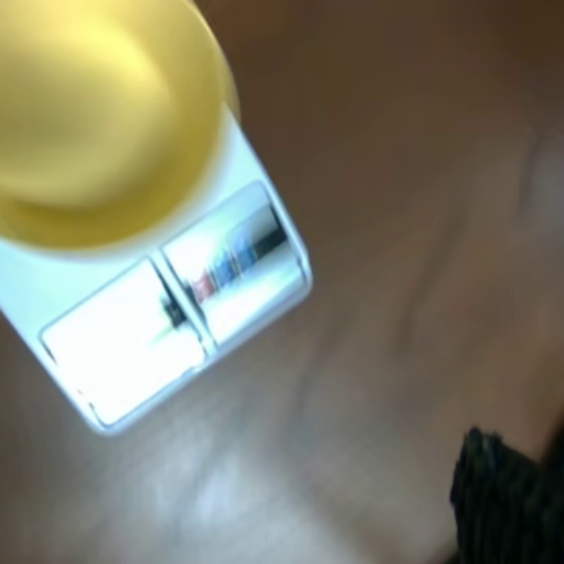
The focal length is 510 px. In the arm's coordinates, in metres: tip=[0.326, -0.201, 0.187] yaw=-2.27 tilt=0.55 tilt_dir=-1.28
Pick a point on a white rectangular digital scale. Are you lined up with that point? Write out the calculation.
White rectangular digital scale: at (129, 314)
Going straight down, the gripper lands at: (106, 346)
Gap right in the picture ≈ 0.011 m
Gap up in the picture ≈ 0.016 m
Picture right, in the arm's axes = (cos(yaw), sin(yaw)) = (cos(-2.27), sin(-2.27)) = (-0.644, -0.765)
Picture up, in the arm's axes = (-sin(yaw), cos(yaw)) = (0.765, -0.644)
Move = gap right × picture right + gap up × picture up = 0.011 × (-0.644, -0.765) + 0.016 × (0.765, -0.644) = (0.005, -0.019) m
Goal = tip + move = (0.326, -0.201) + (0.005, -0.019) = (0.331, -0.220) m
Length of the move = √(0.005² + (-0.019)²) = 0.01965 m
Lined up (within 0.02 m)? 0.01965 < 0.02, so yes
